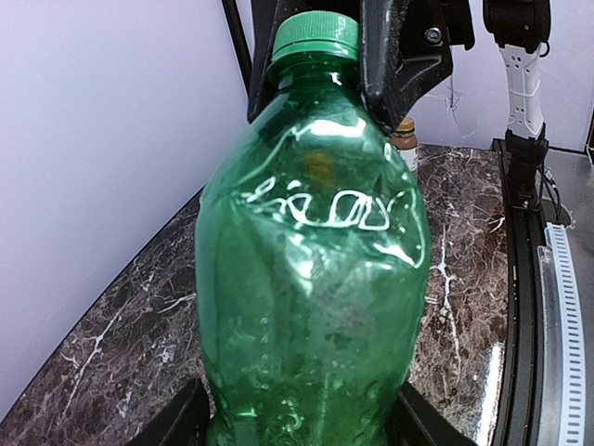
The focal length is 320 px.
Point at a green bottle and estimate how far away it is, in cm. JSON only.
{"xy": [314, 239], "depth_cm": 6.3}
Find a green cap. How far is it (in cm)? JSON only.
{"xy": [312, 32], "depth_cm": 7.7}
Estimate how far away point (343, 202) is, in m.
0.066
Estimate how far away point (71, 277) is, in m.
0.535
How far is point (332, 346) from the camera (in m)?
0.060
